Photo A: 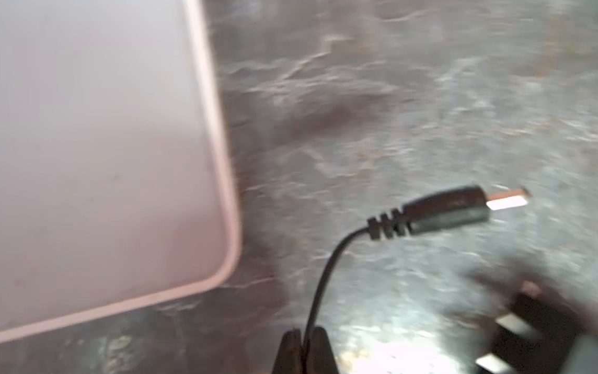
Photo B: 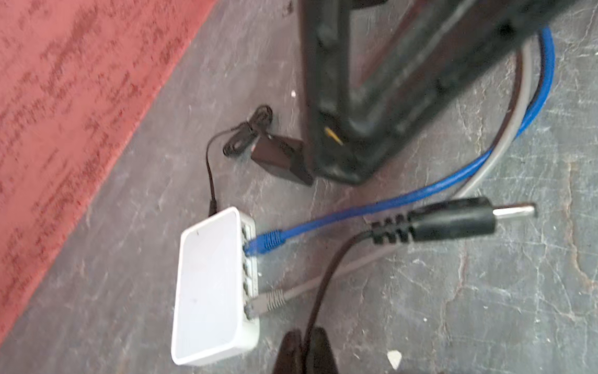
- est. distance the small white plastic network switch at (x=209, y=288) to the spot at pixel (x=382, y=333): 5.4 in
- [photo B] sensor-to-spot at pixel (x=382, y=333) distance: 8.9 in
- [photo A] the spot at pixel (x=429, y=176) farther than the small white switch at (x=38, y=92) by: 1.5 in
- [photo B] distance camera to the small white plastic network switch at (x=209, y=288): 11.4 in
